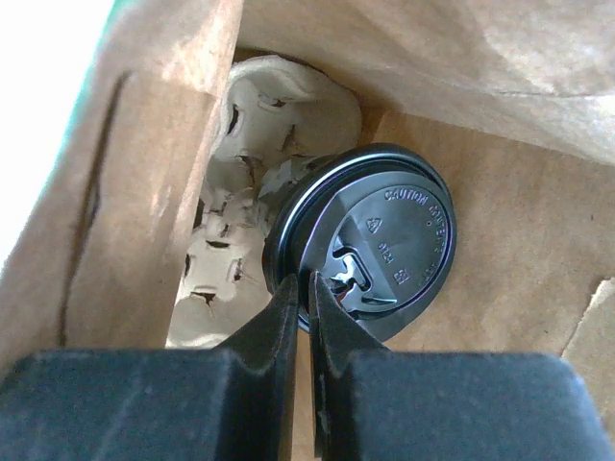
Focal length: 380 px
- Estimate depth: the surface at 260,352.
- roughly 7.5 centimeters
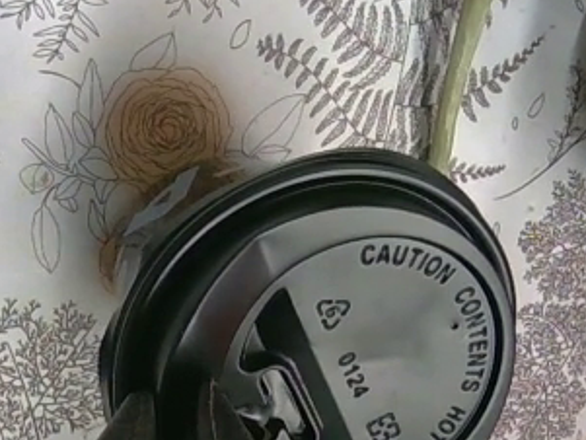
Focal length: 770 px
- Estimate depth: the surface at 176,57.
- roughly 22.8 centimeters
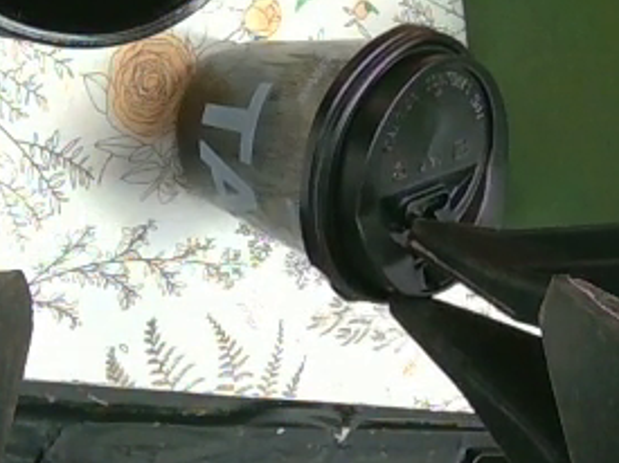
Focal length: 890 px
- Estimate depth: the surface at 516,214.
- roughly 47.9 centimeters
